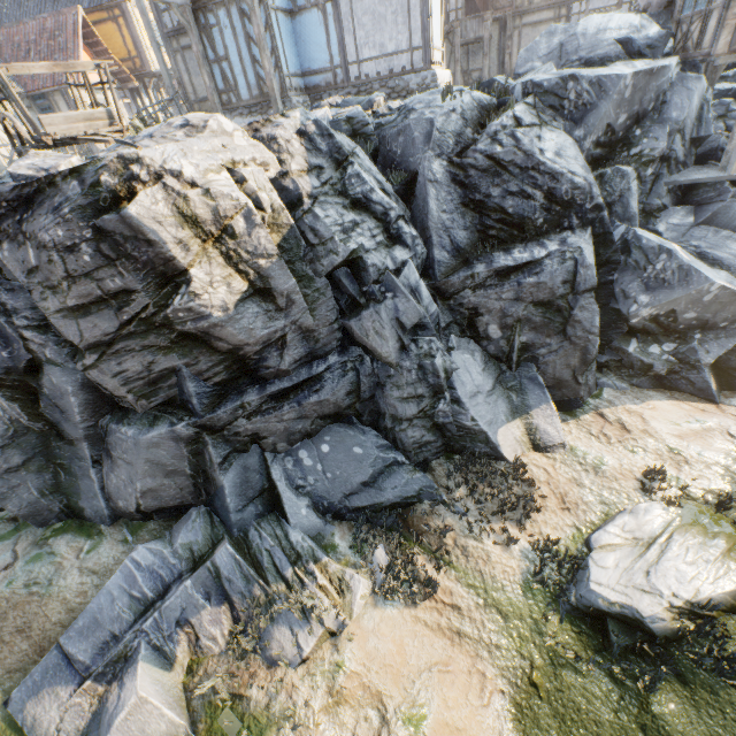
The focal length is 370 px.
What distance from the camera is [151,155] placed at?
218 inches

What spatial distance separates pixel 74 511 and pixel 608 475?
12.6 meters

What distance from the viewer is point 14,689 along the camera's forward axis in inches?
250

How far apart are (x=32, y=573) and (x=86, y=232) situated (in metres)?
7.10

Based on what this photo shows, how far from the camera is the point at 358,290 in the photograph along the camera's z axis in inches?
308

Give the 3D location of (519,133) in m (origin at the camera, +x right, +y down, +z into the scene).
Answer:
(3.63, -5.61, 8.83)

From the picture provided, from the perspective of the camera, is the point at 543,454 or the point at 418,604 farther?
the point at 543,454

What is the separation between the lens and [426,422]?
28.8 ft

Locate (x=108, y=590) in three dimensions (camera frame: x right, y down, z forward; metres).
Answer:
(-5.13, 4.40, 7.28)

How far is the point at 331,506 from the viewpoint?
8500 mm

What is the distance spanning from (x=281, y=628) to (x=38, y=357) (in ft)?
21.8

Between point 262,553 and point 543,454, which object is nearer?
point 262,553

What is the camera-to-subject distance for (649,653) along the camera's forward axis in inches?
250

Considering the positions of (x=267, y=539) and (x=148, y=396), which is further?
(x=267, y=539)

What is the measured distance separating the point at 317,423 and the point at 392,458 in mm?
1903

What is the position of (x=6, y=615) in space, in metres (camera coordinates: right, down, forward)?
(-6.96, 4.77, 7.08)

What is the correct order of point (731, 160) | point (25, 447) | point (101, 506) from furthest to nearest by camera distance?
point (731, 160) → point (101, 506) → point (25, 447)

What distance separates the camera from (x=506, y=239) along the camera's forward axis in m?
9.59

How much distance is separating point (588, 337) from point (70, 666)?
12.9 m

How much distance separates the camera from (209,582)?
7109mm

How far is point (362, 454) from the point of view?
8.52 m

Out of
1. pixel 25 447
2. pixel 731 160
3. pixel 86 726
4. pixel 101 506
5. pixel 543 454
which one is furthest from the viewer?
pixel 731 160

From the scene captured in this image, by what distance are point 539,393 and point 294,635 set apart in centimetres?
778
